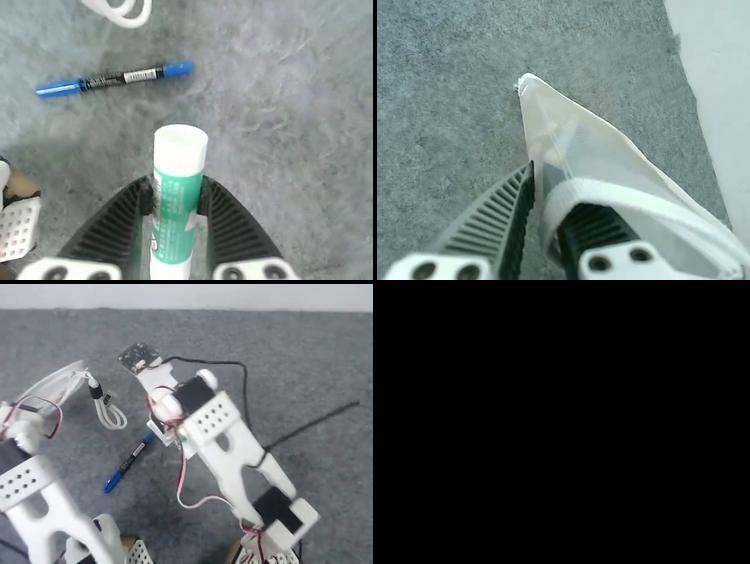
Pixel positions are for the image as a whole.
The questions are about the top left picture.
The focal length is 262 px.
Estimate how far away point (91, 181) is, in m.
0.261
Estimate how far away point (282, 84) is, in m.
0.246
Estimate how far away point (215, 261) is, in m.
0.083
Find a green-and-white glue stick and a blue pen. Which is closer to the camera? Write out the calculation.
Green-and-white glue stick: at (174, 204), depth ≈ 11.8 cm
Blue pen: at (114, 78), depth ≈ 24.4 cm
Depths: 11.8 < 24.4
Answer: green-and-white glue stick
